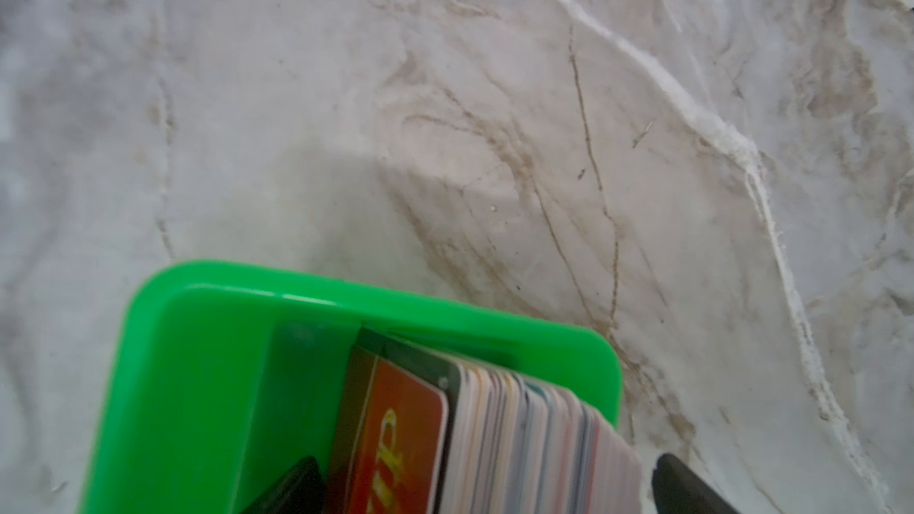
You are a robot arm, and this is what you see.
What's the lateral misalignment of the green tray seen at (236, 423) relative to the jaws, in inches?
left: 2.7 in
